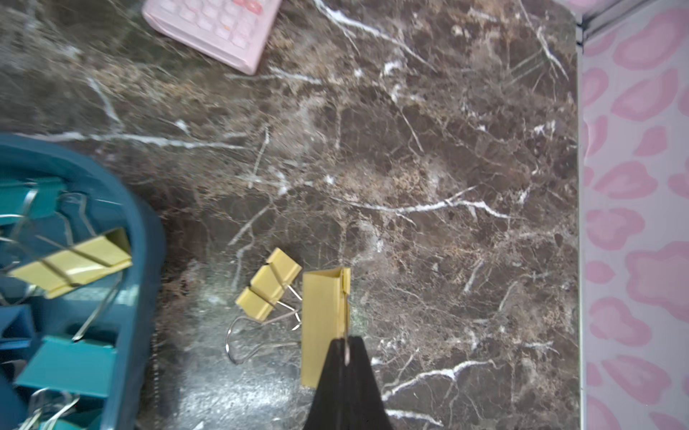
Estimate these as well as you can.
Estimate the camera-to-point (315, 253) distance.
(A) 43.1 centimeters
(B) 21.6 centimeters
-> B
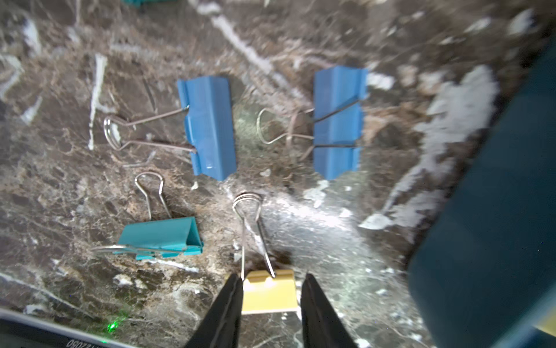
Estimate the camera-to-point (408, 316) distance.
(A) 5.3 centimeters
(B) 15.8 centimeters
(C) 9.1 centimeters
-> B
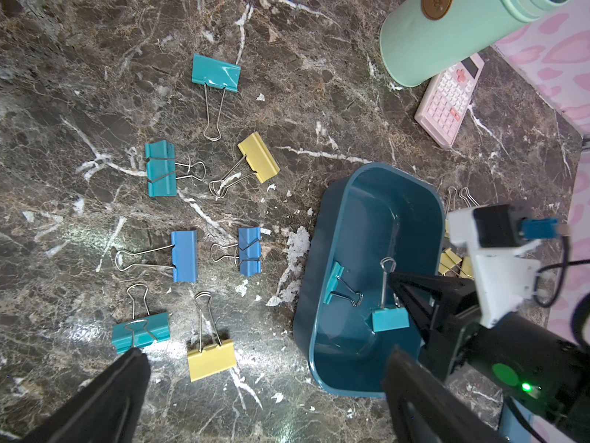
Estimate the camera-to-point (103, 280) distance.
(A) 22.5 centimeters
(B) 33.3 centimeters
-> A
